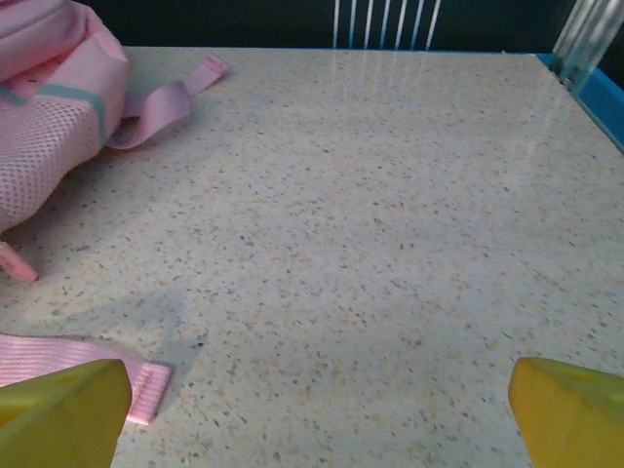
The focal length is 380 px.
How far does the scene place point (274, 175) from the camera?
27.9 centimetres

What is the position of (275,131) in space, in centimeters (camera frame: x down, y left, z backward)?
(-8.9, 3.2, -31.7)

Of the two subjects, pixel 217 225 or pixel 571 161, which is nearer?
pixel 217 225

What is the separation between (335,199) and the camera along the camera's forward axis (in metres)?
0.265

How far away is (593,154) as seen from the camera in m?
0.310

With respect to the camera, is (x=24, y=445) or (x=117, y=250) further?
(x=117, y=250)

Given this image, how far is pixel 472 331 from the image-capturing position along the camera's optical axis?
7.95 inches

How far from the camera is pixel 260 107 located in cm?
34.0

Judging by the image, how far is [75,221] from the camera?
245 mm

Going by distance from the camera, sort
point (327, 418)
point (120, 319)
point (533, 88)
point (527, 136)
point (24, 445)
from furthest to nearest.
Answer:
point (533, 88)
point (527, 136)
point (120, 319)
point (327, 418)
point (24, 445)

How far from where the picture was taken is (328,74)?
38.4 cm

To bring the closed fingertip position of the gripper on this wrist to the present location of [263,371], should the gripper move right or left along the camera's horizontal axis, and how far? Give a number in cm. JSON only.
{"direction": "left", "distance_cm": 2.6}

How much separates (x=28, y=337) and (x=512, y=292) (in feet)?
0.854

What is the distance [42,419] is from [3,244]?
7.00 inches

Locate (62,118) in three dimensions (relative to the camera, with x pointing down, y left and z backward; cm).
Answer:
(-7.0, 14.6, -22.0)

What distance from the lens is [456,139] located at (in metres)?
0.317

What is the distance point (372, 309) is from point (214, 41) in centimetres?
38.6

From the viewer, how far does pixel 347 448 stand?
16.4cm

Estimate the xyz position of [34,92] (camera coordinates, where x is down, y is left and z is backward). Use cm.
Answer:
(-8.9, 17.1, -23.1)

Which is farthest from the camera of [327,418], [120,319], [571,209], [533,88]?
[533,88]

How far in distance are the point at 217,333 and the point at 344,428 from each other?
78mm

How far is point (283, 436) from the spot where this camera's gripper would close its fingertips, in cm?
9.1

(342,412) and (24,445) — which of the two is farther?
(342,412)

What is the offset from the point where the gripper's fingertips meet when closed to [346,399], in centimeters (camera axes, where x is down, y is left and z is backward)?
(4.1, -1.4, -8.4)

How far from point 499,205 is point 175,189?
0.746ft

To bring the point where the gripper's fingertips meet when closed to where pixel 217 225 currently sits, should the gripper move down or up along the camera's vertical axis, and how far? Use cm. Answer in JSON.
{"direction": "up", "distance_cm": 4.2}

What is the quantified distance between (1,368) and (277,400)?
0.133 m
